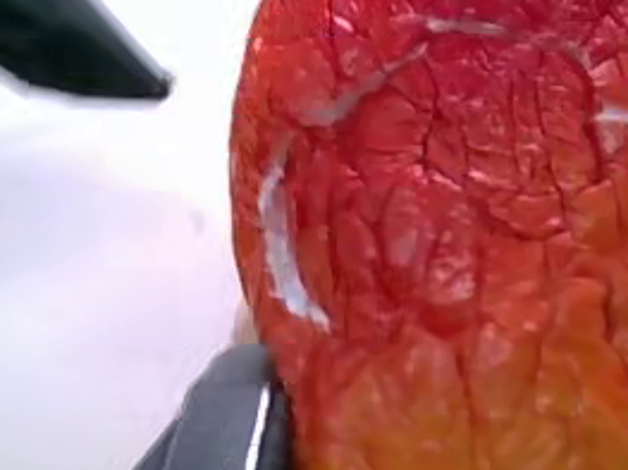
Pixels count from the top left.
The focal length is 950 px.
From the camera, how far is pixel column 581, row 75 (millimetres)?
75
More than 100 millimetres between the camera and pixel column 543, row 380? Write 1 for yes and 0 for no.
0
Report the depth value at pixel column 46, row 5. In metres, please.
0.162
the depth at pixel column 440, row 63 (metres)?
0.076
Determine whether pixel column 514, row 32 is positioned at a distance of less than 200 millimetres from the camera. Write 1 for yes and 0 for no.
1
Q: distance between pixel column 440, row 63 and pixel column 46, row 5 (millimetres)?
104
